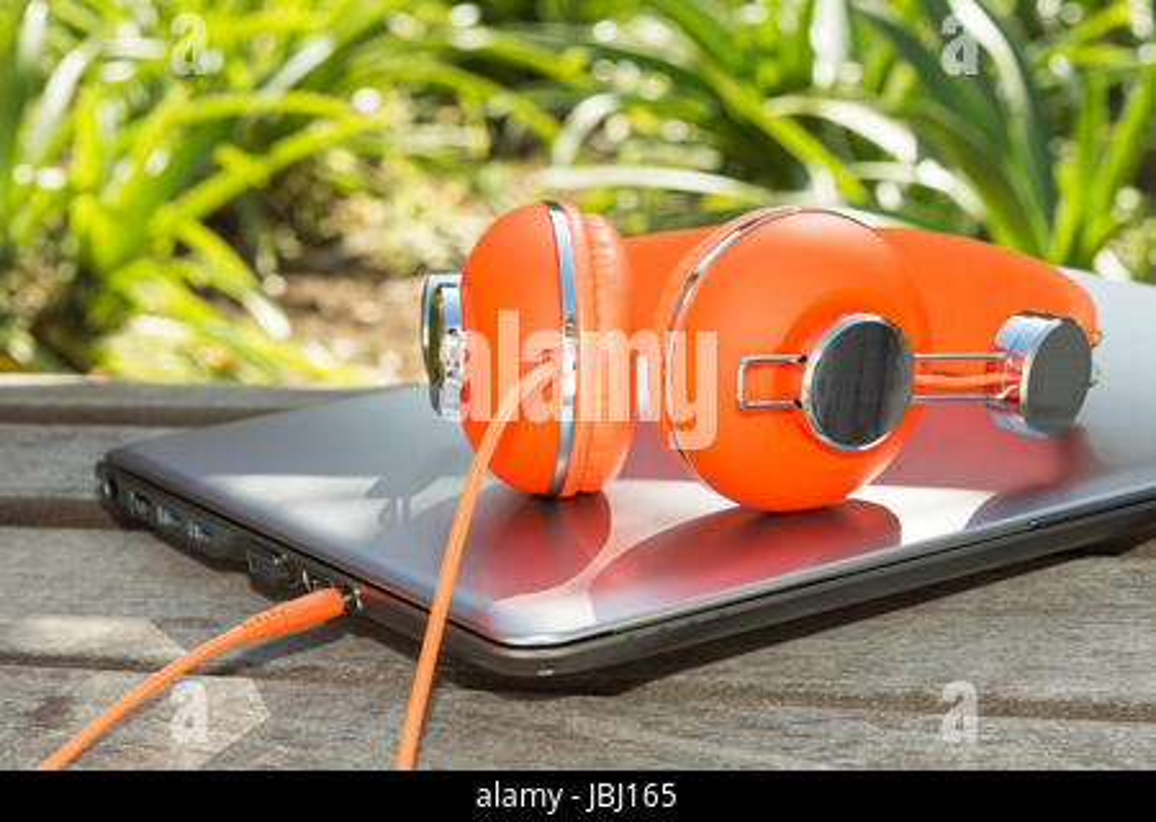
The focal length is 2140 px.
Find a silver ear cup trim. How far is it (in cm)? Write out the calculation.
Location: (566, 345)
Edge pixels: (558, 204), (561, 491)
Size in pixels = √((561 - 558)² + (491 - 204)²) = 287 px
Actual size ≈ 7.0 cm
Distance from the camera = focal length × actual size / size in pixels = 2140 × 7.0 / 287 = 52.2 cm
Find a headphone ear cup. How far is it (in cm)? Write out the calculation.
Location: (502, 337)
Edge pixels: (509, 211), (515, 486)
Size in pixels = √((515 - 509)² + (486 - 211)²) = 275 px
Actual size ≈ 6.9 cm
Distance from the camera = focal length × actual size / size in pixels = 2140 × 6.9 / 275 = 53.7 cm
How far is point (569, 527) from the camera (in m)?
0.530
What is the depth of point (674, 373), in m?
0.523
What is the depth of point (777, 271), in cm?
52.4
